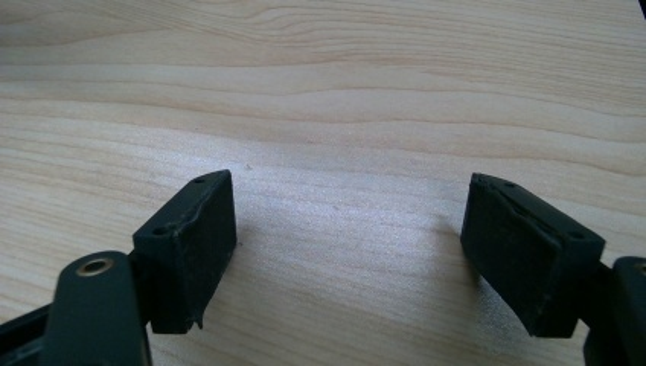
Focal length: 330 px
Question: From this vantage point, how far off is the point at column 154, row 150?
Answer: about 4.7 inches

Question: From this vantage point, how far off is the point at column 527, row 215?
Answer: about 2.7 inches

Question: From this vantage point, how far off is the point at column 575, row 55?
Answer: about 5.7 inches

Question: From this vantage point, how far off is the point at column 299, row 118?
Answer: about 5.0 inches

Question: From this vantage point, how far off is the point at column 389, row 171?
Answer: about 4.6 inches

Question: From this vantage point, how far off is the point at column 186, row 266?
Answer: about 2.5 inches

